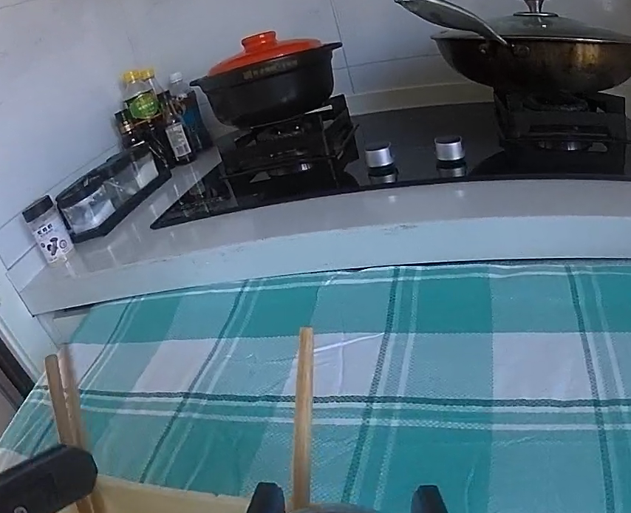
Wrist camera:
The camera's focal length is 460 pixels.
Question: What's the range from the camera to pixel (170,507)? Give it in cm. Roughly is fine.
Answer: About 15 centimeters.

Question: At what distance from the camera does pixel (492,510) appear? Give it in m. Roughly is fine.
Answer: That's 0.22 meters.

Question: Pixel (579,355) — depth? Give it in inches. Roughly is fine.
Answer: 12 inches.

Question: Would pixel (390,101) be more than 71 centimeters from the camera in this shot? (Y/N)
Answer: Y

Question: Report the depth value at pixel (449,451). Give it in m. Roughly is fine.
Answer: Roughly 0.27 meters from the viewpoint.

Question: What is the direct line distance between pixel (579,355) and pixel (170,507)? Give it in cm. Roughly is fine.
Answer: That's roughly 31 centimeters.

